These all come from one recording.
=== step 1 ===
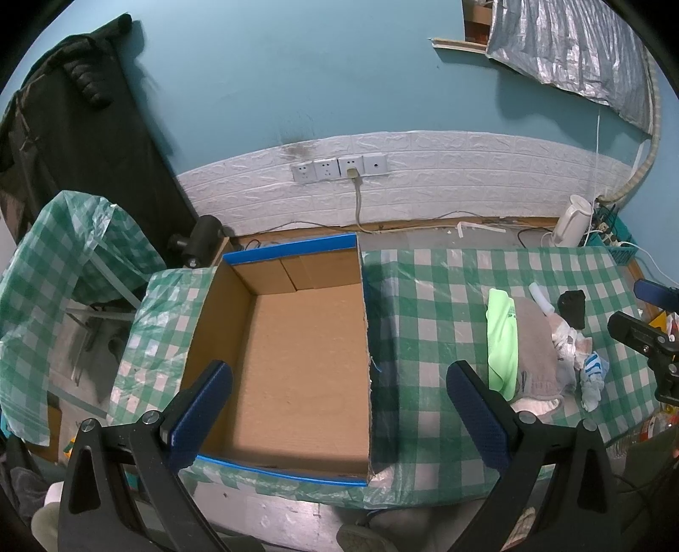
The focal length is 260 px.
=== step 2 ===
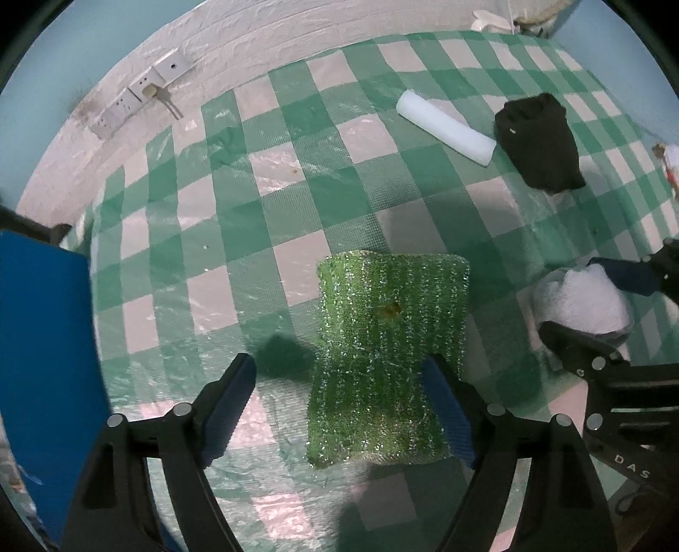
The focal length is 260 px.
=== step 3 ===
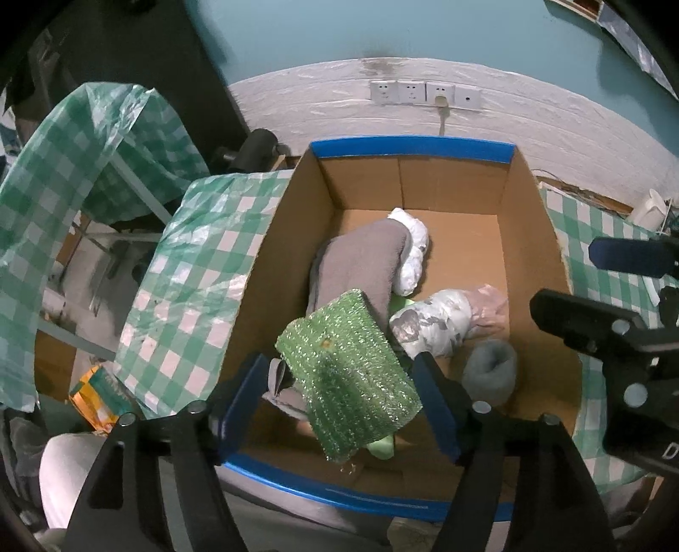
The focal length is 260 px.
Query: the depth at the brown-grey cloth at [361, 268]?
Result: Roughly 22.0 cm.
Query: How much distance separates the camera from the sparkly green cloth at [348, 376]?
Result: Roughly 16.3 cm.
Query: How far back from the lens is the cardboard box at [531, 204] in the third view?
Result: Roughly 17.4 cm.
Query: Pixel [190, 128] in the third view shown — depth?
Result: Roughly 60.6 cm.
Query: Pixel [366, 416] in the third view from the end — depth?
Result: Roughly 30.9 cm.
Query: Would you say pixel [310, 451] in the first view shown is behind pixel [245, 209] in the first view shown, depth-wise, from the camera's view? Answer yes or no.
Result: No.
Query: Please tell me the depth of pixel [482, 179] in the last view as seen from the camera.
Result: Roughly 23.6 cm.
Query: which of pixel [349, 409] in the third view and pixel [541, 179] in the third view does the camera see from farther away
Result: Pixel [541, 179] in the third view.
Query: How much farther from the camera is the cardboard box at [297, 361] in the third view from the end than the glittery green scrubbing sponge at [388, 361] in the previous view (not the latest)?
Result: 26.3 cm.
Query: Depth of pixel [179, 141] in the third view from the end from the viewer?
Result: Roughly 73.4 cm.
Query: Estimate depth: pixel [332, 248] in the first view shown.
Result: Roughly 37.2 cm.
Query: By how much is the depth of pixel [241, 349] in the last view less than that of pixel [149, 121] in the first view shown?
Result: 46.6 cm.
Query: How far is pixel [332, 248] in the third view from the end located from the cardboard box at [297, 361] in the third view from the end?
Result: Roughly 17.5 cm.
